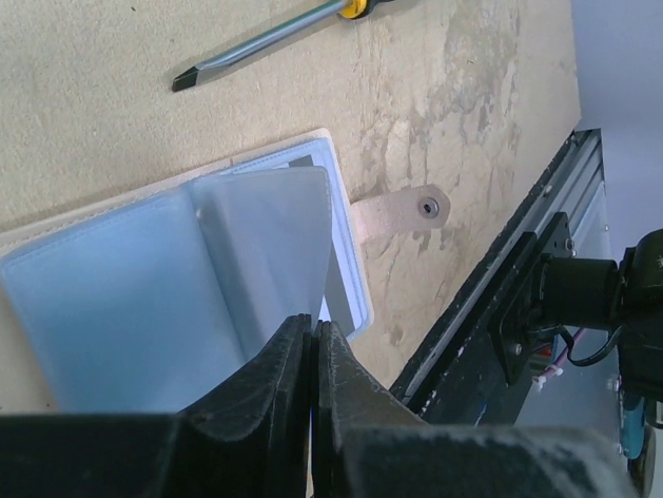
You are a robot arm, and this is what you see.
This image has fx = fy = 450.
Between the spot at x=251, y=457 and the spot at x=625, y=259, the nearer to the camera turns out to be the spot at x=251, y=457.
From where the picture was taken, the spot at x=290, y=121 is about 199 mm away.
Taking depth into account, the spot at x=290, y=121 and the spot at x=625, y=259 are 321 mm apart.
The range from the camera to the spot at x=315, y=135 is 210 mm.
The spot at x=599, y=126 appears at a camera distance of 596 mm.
